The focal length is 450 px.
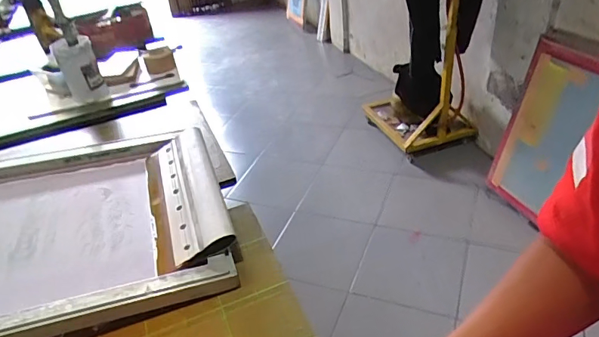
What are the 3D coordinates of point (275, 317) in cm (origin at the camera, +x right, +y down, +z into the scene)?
(-3.2, 19.9, 59.4)

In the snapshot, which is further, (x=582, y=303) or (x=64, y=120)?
(x=64, y=120)

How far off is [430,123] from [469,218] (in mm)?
487

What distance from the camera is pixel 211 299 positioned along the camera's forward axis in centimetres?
61.9

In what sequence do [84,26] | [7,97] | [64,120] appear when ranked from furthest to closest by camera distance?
[84,26]
[7,97]
[64,120]

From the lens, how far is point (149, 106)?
119.0cm

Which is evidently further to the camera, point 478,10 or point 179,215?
point 478,10

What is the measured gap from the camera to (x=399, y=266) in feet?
5.732

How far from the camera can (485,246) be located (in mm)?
1824

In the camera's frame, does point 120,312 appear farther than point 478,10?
No

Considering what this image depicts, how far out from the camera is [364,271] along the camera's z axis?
1735mm

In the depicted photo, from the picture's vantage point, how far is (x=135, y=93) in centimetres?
125.6

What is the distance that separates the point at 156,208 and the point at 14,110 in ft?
2.973

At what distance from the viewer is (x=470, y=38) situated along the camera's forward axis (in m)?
1.928

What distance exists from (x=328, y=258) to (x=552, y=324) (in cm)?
146.8

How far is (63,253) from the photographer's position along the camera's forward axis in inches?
27.07

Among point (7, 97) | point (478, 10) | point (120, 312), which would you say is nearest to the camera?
point (120, 312)

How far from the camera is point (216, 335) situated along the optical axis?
0.581m

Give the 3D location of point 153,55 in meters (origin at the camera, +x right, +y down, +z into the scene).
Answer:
(-0.413, -0.319, 1.281)

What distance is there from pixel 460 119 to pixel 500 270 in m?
0.783

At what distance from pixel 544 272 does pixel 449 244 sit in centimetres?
149.6

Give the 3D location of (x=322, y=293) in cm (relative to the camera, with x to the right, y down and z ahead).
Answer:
(8.7, 48.3, 172.1)

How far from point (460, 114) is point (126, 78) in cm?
158.0
